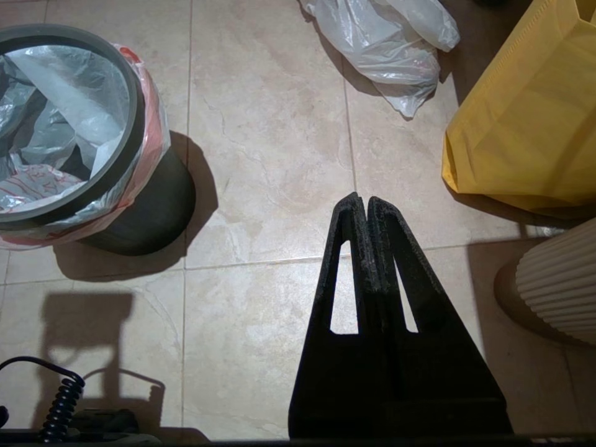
[request] camera to the spot at column 588, row 232 distance pls
(A) 277 mm
(B) 406 mm
[reply] B
[request] So how far away from us is the spot at column 218, row 238 in this picture?
(A) 707 mm
(B) 1524 mm
[reply] A
[request] The spot at column 565, row 99 vs the spot at column 267, row 263, which is nearer the lens?
(A) the spot at column 565, row 99
(B) the spot at column 267, row 263
[reply] A
[request] How much is the distance from the spot at column 218, row 238 to the spot at column 428, row 53?
(A) 1694 mm
(B) 1106 mm
(C) 722 mm
(D) 471 mm
[reply] D
[request] Which is the closer of the two, the spot at column 227, row 126 or the spot at column 428, row 53?
(A) the spot at column 227, row 126
(B) the spot at column 428, row 53
[reply] B
